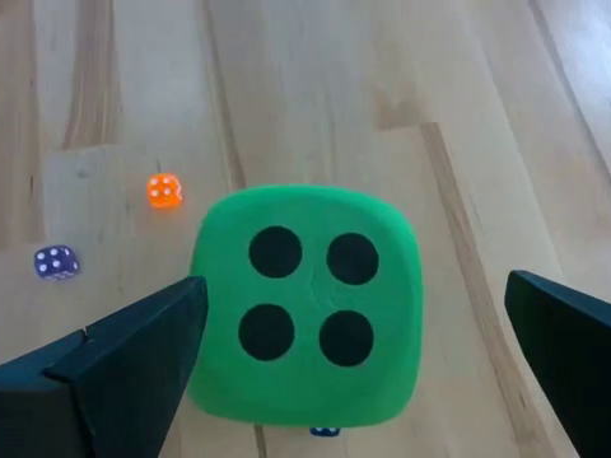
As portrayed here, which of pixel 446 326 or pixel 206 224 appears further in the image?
pixel 446 326

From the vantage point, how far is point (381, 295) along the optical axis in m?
0.133

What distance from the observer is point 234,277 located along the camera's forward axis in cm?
13.4

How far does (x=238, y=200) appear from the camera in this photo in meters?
0.145

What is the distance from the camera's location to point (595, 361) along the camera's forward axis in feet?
0.245

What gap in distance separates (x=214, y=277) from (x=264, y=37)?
0.176 metres

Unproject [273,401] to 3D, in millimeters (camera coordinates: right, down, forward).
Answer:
(-10, 52, 126)

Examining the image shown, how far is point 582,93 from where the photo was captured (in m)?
0.249

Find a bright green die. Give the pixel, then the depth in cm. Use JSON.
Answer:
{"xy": [302, 317], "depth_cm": 13.1}

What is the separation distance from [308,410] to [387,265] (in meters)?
0.052

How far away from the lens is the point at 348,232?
0.456ft

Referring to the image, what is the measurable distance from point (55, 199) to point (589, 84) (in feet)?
1.055

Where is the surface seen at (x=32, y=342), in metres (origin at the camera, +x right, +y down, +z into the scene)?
(-0.129, 0.054, 0.201)

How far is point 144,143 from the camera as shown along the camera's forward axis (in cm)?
23.0

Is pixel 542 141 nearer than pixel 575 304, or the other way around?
pixel 575 304

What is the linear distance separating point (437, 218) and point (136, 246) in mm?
159

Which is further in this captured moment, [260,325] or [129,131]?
[129,131]

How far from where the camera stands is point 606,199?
0.231 metres
